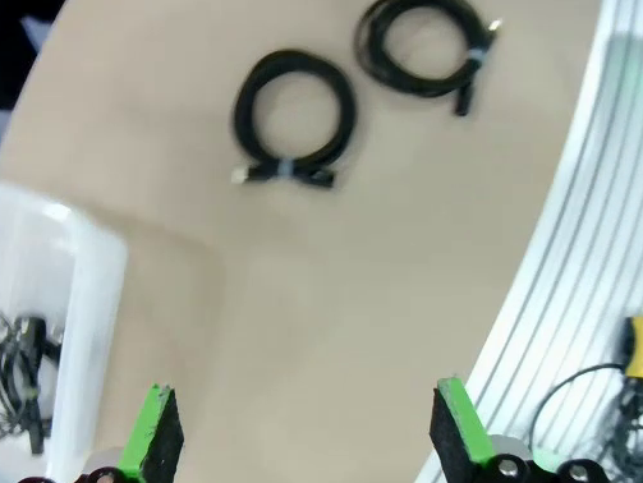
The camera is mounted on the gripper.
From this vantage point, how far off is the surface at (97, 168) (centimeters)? 45.9
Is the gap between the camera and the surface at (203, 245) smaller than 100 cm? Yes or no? yes
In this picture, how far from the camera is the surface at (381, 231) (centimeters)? 43.4
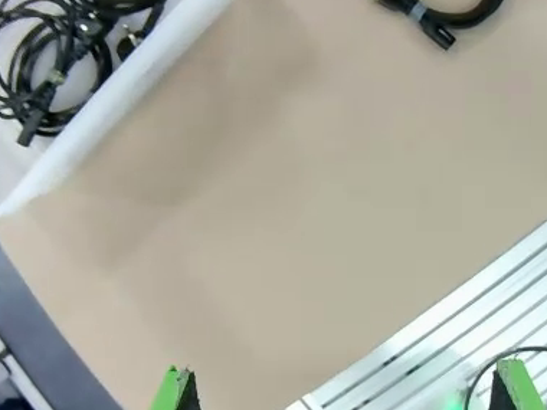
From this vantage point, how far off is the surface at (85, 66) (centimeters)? 50.8
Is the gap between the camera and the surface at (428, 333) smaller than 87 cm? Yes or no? yes
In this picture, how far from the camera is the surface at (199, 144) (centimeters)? 51.5
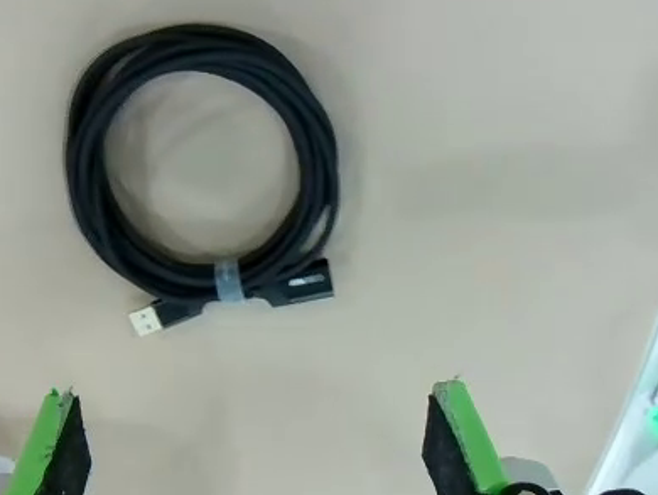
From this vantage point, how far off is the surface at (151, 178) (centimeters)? 26.5
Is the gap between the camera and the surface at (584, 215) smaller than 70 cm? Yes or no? yes
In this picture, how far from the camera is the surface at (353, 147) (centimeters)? 26.9
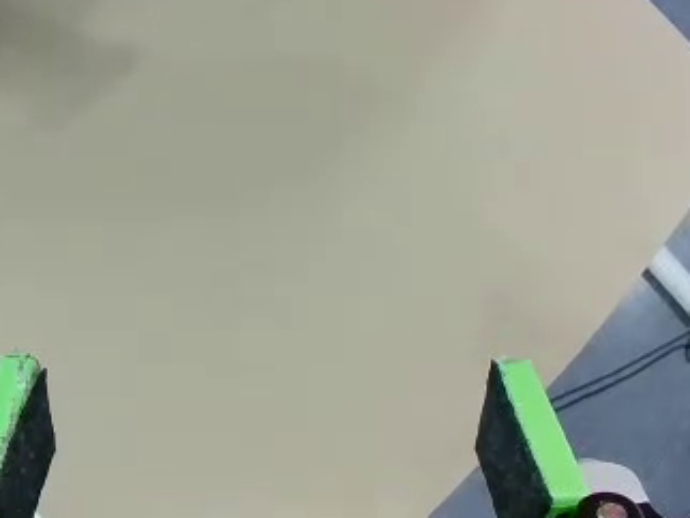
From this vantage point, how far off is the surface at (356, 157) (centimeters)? 53.4
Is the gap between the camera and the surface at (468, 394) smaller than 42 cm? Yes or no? no
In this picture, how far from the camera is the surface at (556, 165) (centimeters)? 55.4
